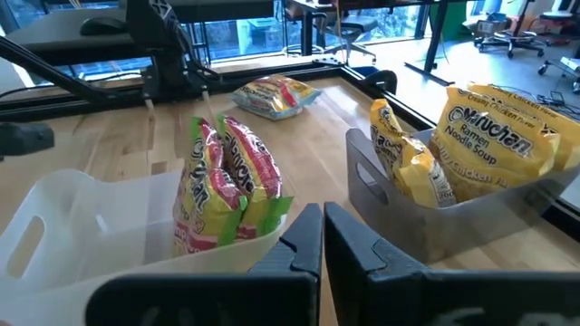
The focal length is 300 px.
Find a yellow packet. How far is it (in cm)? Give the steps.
Location: (492, 148)
Edge pixels: (432, 136), (546, 172)
Apparent span = √((546 − 432)² + (172 − 136)²) = 120 px
True span ≈ 11.4 cm
Distance from the camera = focal length × true span / apparent span = 300 × 11.4 / 120 = 28.5 cm
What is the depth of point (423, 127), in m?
0.463
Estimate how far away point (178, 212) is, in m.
0.229
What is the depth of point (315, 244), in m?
0.071
